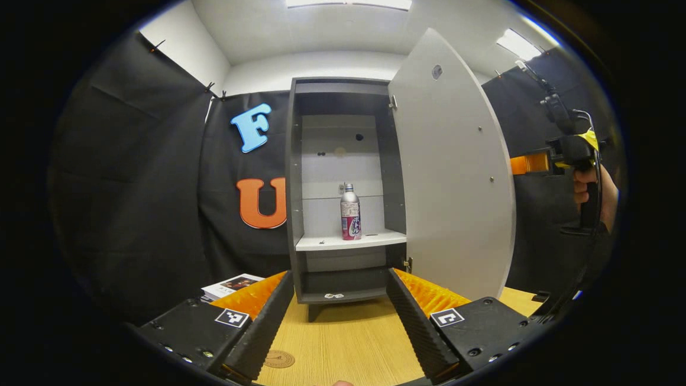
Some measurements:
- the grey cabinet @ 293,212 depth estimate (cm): 52.9
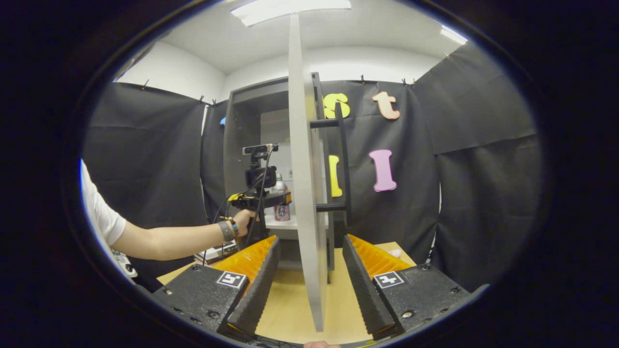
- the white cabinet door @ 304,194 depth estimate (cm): 11.9
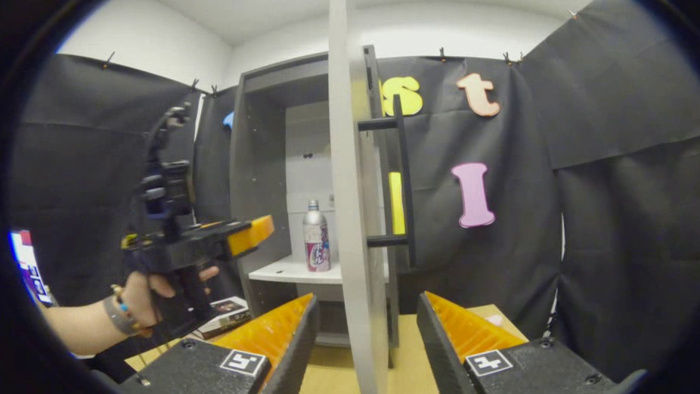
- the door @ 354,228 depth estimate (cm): 13.7
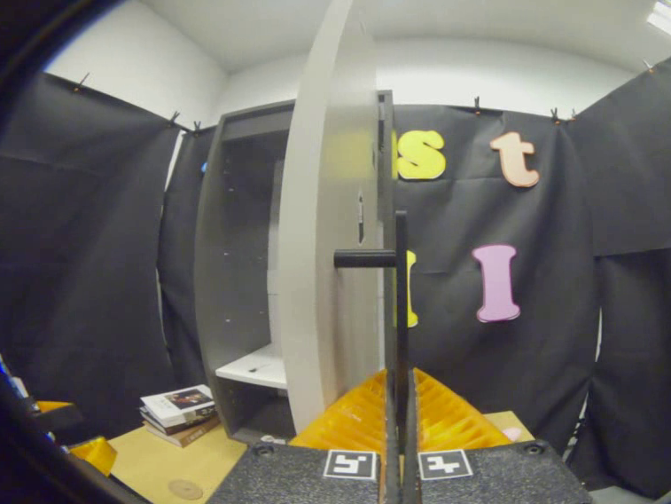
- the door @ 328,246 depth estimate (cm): 11.3
